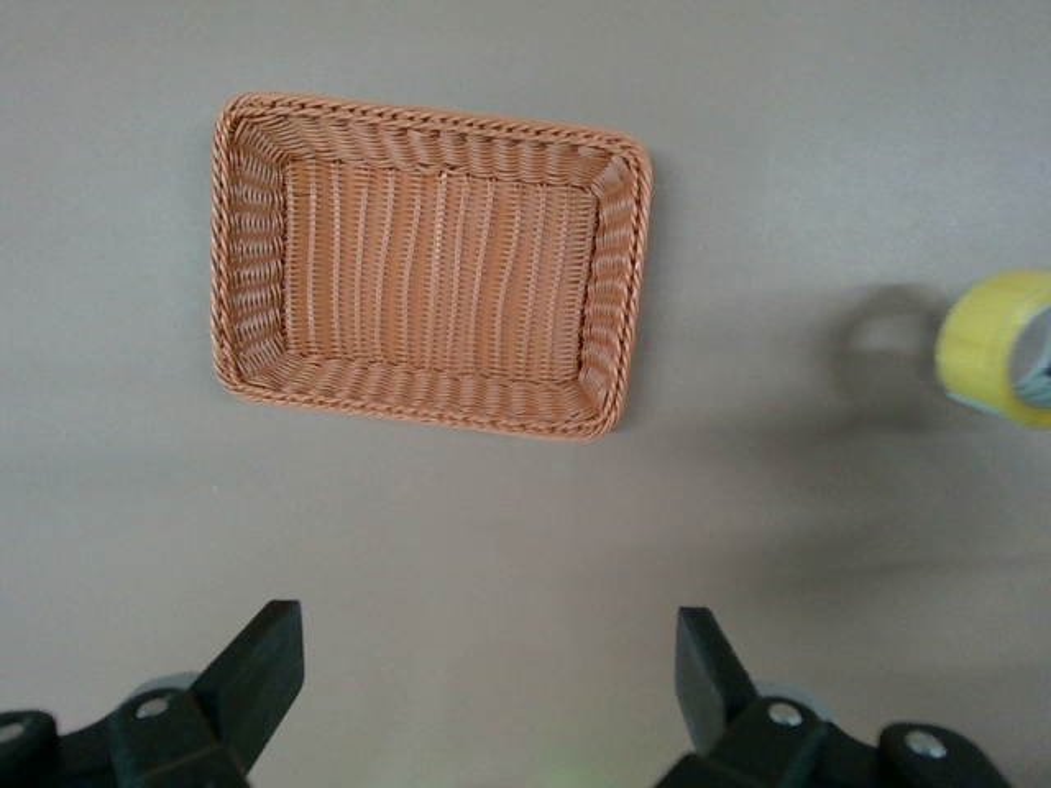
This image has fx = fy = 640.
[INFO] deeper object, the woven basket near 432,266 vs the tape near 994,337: The woven basket.
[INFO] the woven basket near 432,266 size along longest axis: 343 millimeters.
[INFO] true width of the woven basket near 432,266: 244 millimeters.
